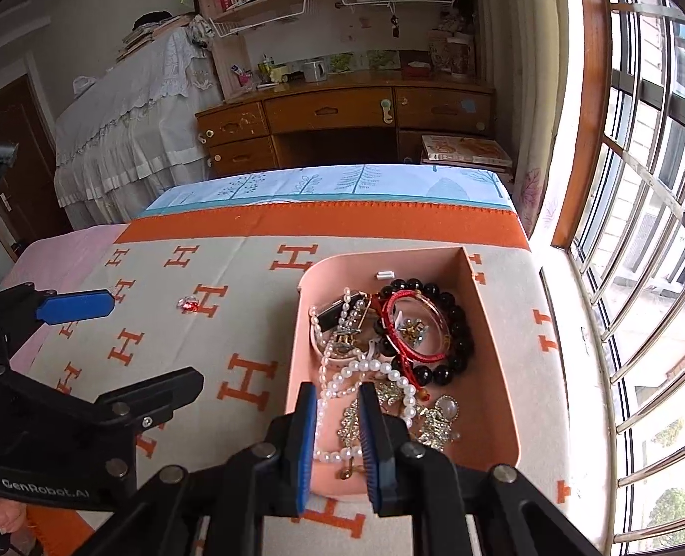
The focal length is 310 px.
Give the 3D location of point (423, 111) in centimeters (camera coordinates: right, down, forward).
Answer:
(27.6, -58.0, 91.6)

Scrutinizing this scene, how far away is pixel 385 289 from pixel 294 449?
0.178 meters

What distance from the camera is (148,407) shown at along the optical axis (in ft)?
0.306

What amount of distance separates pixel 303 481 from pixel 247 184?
525mm

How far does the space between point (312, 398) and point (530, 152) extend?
688 millimetres

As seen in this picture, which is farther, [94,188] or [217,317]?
[94,188]

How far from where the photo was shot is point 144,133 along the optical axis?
3.624ft

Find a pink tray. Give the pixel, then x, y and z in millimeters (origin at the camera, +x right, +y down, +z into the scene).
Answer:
(480,392), at (97, 77, 185)

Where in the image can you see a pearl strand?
[375,367]

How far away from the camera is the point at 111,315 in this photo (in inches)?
12.47

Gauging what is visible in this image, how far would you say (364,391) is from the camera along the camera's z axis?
0.338 ft

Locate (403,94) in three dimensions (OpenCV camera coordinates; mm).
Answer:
(207, -629, 893)

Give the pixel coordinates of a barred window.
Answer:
(644, 268)

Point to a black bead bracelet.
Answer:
(455, 317)

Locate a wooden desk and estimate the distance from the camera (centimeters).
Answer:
(335,118), 102.3 centimeters

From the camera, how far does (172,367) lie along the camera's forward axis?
245 millimetres

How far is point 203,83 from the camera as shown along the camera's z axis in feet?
3.817

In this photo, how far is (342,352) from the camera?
0.725 feet

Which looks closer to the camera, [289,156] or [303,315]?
[303,315]

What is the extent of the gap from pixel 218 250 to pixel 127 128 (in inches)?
55.51

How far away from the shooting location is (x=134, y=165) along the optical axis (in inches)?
47.66

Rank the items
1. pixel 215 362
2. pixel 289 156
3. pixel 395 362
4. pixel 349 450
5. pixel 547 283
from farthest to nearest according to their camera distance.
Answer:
1. pixel 289 156
2. pixel 547 283
3. pixel 215 362
4. pixel 395 362
5. pixel 349 450

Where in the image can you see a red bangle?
(415, 327)
